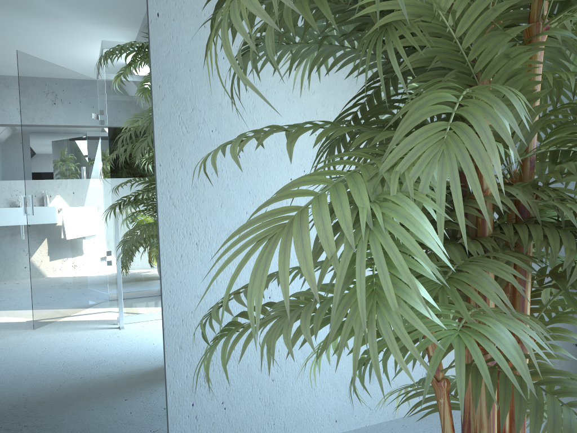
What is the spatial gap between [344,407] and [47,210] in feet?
4.26

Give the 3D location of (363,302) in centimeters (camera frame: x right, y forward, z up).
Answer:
(7, 48, -8)

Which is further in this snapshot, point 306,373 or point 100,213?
point 306,373

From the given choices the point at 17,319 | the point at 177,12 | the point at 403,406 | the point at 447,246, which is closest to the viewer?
the point at 447,246

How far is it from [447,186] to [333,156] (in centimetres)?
39

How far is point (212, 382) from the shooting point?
1743 mm

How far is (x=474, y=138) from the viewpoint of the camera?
54 cm

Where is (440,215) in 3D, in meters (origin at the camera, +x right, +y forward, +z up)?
(0.17, 0.55, 0.00)

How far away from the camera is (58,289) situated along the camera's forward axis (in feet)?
5.11

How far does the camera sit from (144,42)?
1.64 meters

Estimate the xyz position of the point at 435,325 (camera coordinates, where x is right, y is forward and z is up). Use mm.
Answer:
(169, 575, -125)

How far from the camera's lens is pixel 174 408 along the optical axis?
1.69 m

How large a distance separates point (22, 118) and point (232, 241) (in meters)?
0.76

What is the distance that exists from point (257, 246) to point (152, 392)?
4.45 ft

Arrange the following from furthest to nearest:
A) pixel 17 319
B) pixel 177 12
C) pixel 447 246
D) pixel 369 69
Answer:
pixel 177 12 → pixel 17 319 → pixel 369 69 → pixel 447 246

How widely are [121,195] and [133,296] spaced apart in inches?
13.1

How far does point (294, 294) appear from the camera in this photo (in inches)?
28.5

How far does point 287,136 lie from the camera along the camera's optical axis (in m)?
0.84

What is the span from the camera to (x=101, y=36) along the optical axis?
5.20 ft

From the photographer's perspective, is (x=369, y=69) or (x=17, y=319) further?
(x=17, y=319)

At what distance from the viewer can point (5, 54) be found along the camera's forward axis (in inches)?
58.4

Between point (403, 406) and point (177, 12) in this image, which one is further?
point (403, 406)

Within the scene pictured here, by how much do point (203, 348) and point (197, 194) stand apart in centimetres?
53
